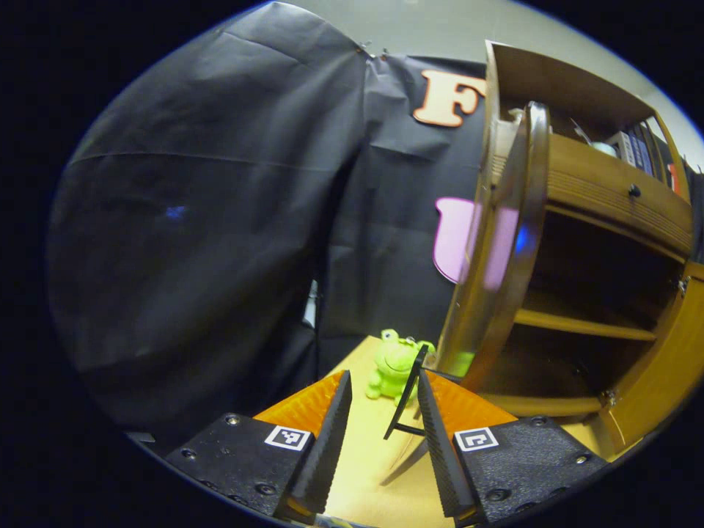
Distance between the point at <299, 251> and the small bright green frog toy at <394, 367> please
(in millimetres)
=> They're about 398 mm apart.
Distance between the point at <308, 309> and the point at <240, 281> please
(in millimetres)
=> They're about 349 mm apart.
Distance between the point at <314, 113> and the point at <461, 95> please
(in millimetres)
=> They're about 558 mm apart.
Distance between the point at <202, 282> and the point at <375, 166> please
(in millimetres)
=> They're about 638 mm apart.
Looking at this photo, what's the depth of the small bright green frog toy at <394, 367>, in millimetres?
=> I'd say 484 mm.
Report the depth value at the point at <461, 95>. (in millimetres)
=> That's 581 mm.
